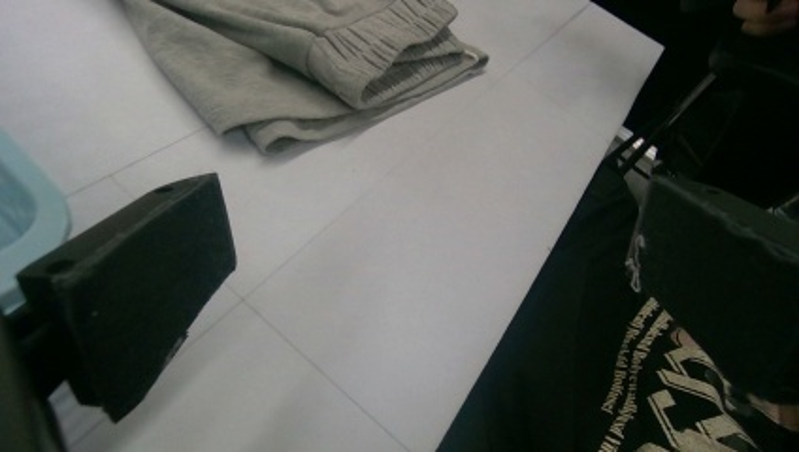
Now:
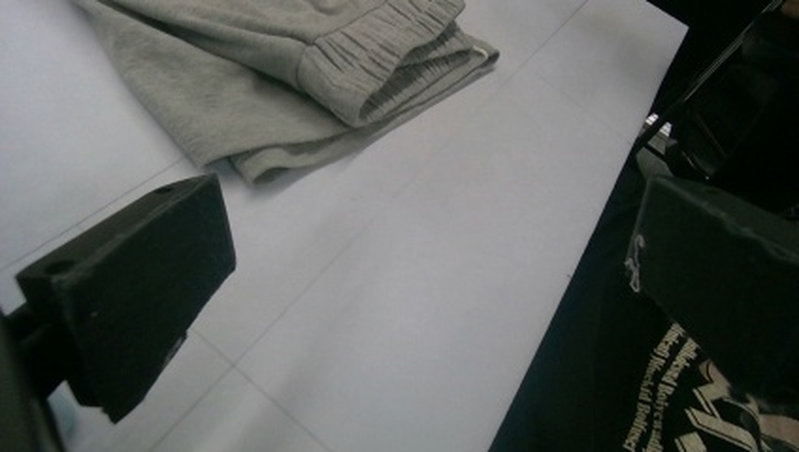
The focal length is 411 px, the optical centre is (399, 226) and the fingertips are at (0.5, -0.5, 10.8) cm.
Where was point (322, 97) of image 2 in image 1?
[329, 80]
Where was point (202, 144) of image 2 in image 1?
[222, 113]
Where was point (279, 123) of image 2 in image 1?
[290, 101]
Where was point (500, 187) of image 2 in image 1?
[487, 170]
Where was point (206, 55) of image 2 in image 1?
[228, 41]
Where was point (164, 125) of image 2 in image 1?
[189, 98]
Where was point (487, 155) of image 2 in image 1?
[476, 143]
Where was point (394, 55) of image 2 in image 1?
[394, 49]
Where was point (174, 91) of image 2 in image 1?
[199, 69]
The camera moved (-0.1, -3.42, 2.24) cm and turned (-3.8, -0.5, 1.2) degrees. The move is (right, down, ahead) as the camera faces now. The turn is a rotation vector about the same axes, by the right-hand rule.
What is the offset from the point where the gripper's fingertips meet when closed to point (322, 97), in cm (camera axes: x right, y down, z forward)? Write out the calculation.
In image 1: (329, 80)
Lens distortion: small
With the camera's turn undone = (329, 80) rotated by (3.8, 0.5, -1.2) degrees = (327, 50)
Parallax in y = 50 - 97 = -47 px
Pixels from centre = 50 - 226 = -176 px
Depth = (focal length * move down - pixels from centre * move ahead) / parallax = (411 * (-3.42) - (-176) * 2.24) / (-47) = (-1405.62 - (-394.24)) / (-47) = -1011.38 / (-47) = 21.5 cm
Right of the camera = (x - centre x) * depth / focal length = (322 - 399) * 21.5 / 411 = -4.0 cm
Down from the camera = (y - centre y) * depth / focal length = (97 - 226) * 21.5 / 411 = -6.7 cm
From the fingertips = (right, down, depth) - fingertips = (-4.0, -6.7, 21.5) - (0.5, -0.5, 10.8) = (-4.5, -6.2, 10.7) cm
Is that point where the fingertips would close? no
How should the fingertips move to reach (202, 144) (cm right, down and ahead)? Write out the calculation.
In image 1: (222, 113)
Lens distortion: small
With the camera's turn undone = (222, 113) rotated by (3.8, 0.5, -1.2) degrees = (220, 87)
Parallax in y = 87 - 144 = -57 px
Pixels from centre = 87 - 226 = -139 px
Depth = (focal length * move down - pixels from centre * move ahead) / parallax = (411 * (-3.42) - (-139) * 2.24) / (-57) = (-1405.62 - (-311.36)) / (-57) = -1094.26 / (-57) = 19.2 cm
Right of the camera = (x - centre x) * depth / focal length = (202 - 399) * 19.2 / 411 = -9.2 cm
Down from the camera = (y - centre y) * depth / focal length = (144 - 226) * 19.2 / 411 = -3.8 cm
From the fingertips = (right, down, depth) - fingertips = (-9.2, -3.8, 19.2) - (0.5, -0.5, 10.8) = (-9.7, -3.3, 8.4) cm
Is that point where the fingertips would close? no
